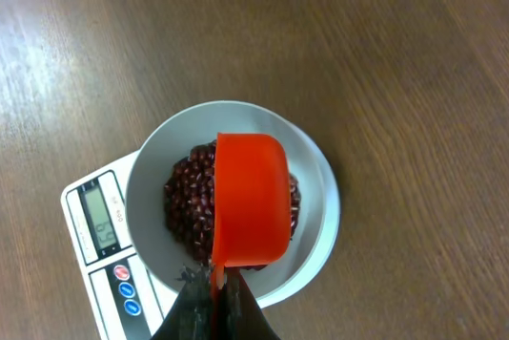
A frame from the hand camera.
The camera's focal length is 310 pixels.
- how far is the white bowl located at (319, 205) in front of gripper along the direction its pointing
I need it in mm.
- 82 millimeters from the fingertips.
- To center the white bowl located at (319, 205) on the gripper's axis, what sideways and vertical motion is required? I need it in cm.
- Move 5.6 centimeters to the right and 2.0 centimeters down.
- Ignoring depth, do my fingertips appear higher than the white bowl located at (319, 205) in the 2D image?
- No.
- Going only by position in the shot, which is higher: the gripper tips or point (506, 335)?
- The gripper tips are higher in the shot.
